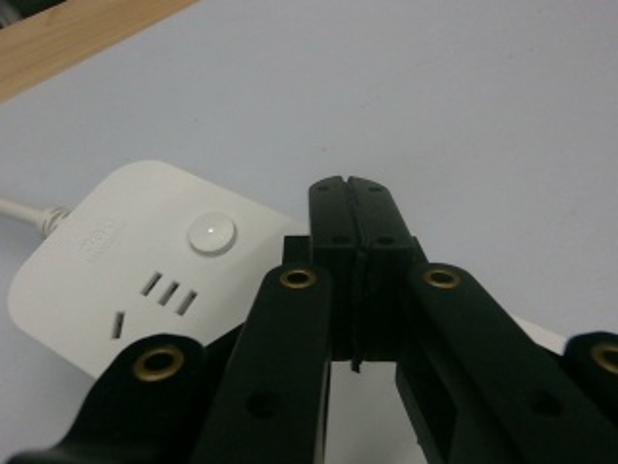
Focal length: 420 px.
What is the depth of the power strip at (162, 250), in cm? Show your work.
Actual span ~ 6.5 cm
Endpoints: (81, 366), (210, 184)
Apparent span = sqrt((210 - 81)**2 + (366 - 184)**2) = 223 px
Distance = focal length * actual span / apparent span = 420 * 6.5 / 223 = 12.2 cm
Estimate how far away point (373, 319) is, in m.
0.086
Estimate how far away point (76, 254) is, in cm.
12.7
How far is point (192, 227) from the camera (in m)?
0.129
